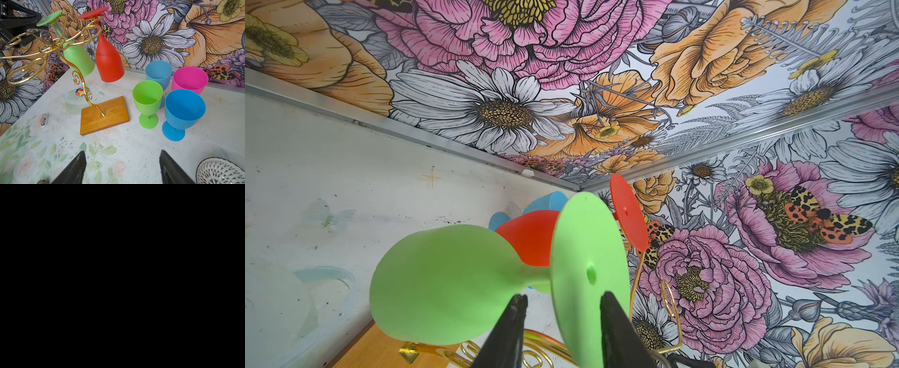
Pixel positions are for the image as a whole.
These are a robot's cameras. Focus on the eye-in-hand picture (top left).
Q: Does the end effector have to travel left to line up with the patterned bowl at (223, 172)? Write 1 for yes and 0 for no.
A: 0
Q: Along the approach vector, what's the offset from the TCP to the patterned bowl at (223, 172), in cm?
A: 9.0cm
